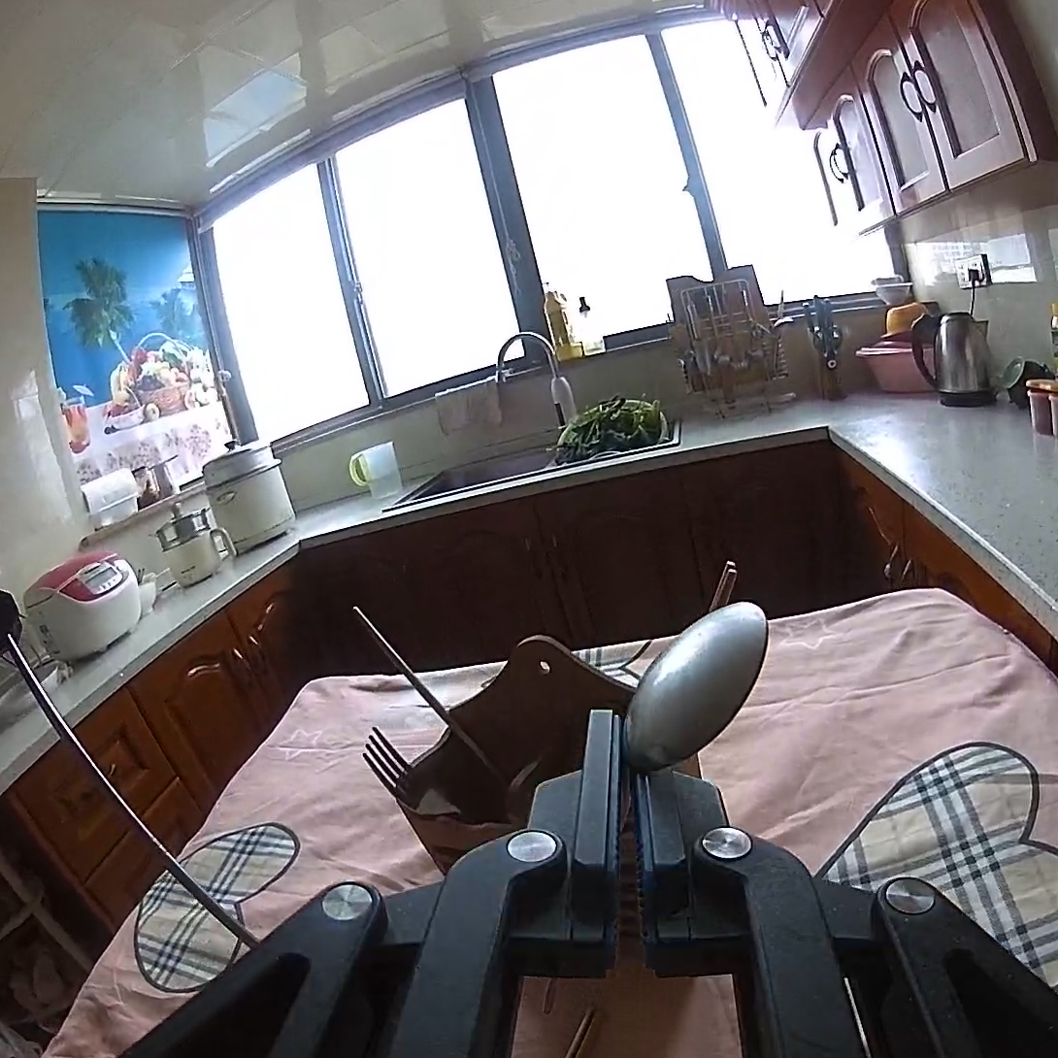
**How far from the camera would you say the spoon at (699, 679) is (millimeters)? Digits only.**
104

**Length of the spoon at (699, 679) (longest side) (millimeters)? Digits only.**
37

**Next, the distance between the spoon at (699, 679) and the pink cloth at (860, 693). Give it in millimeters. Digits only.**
429

